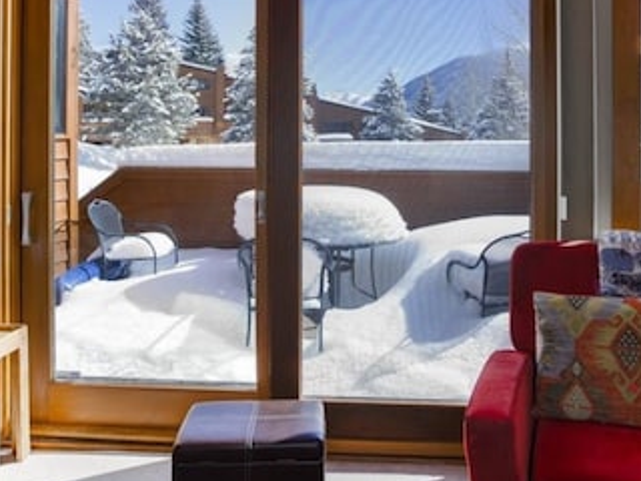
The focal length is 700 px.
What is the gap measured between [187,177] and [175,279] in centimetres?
45

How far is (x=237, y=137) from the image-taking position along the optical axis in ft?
9.73

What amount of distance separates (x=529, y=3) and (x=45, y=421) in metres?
2.72

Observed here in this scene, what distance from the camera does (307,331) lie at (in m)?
3.01

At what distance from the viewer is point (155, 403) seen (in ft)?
10.2

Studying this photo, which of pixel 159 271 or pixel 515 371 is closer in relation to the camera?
pixel 515 371

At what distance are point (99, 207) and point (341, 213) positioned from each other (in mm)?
1078

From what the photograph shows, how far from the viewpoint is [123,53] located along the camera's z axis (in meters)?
3.02

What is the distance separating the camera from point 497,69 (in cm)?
275

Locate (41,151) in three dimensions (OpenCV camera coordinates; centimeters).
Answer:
(-121, -40, 309)

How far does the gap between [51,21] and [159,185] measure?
2.78ft

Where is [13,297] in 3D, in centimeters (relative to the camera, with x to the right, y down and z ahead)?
(-132, 23, 313)

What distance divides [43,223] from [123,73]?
0.74 metres

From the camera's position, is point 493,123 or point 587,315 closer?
point 587,315

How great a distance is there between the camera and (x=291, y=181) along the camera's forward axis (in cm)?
290

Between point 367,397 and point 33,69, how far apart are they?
6.59ft

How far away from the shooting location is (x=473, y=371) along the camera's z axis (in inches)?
116

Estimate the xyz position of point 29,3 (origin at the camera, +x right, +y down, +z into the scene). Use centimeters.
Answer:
(-126, -103, 301)

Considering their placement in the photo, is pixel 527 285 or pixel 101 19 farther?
pixel 101 19

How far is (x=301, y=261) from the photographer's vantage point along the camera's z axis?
9.71 feet

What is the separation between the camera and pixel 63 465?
9.66 feet
